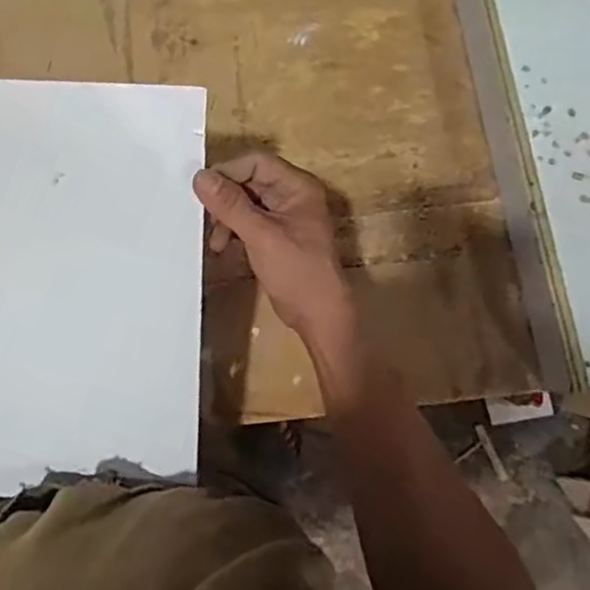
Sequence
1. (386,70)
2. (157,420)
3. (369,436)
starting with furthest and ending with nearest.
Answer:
(386,70) → (157,420) → (369,436)

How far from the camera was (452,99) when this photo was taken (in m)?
0.69

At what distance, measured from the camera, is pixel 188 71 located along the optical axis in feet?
2.19

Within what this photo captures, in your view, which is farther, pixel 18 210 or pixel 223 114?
pixel 223 114

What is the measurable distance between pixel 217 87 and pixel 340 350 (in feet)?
1.23

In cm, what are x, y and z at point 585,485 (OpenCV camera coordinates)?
(57.1, 36.9, 139.9)

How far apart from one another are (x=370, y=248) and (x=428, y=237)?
0.203ft

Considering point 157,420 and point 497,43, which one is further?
point 497,43

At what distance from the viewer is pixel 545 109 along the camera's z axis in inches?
26.53

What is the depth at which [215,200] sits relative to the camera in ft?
1.32

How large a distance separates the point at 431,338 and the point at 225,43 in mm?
379

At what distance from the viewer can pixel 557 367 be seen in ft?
2.11

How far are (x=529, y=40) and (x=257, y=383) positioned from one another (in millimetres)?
462

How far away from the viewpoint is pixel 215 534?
1.282ft

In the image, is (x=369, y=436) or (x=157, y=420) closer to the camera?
(x=369, y=436)

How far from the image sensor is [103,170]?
398 mm

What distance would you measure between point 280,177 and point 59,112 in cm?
14.9

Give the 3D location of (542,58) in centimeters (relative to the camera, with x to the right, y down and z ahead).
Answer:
(26.1, -25.3, 67.9)

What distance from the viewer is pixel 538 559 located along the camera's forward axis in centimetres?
147.2

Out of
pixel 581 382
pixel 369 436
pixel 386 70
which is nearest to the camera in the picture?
pixel 369 436

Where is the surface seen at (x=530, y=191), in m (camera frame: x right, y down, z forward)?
(0.220, -0.101, 0.622)

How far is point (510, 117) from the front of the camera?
0.63 m

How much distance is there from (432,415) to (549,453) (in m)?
0.25
